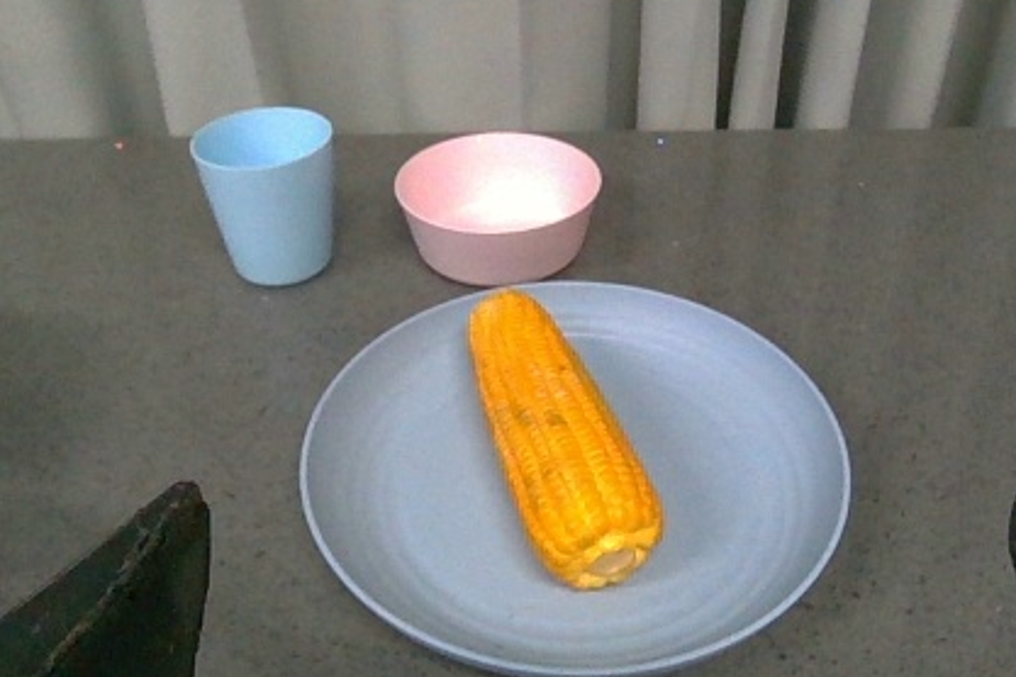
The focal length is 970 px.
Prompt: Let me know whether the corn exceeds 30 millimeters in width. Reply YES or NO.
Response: YES

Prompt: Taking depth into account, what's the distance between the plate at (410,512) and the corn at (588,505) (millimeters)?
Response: 86

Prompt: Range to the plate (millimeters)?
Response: 399

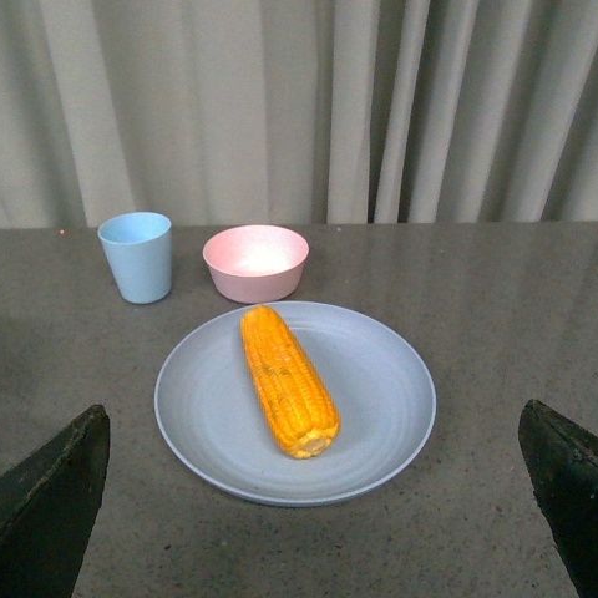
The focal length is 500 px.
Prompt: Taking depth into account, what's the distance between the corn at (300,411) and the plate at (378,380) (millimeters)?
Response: 109

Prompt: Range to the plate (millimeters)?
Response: 434

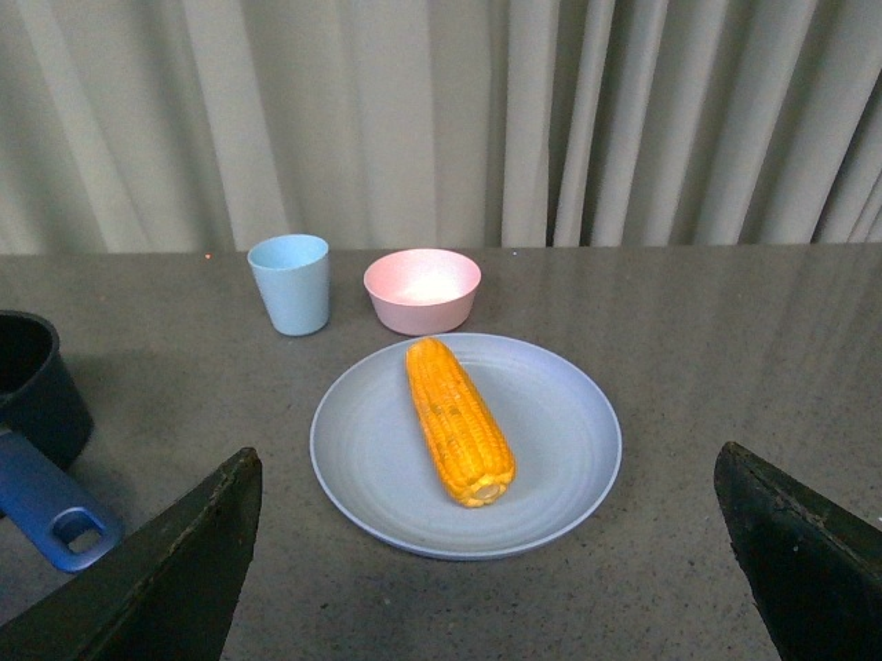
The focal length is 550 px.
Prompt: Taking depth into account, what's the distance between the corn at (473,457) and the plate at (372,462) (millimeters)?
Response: 87

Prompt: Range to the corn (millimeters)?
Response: 350

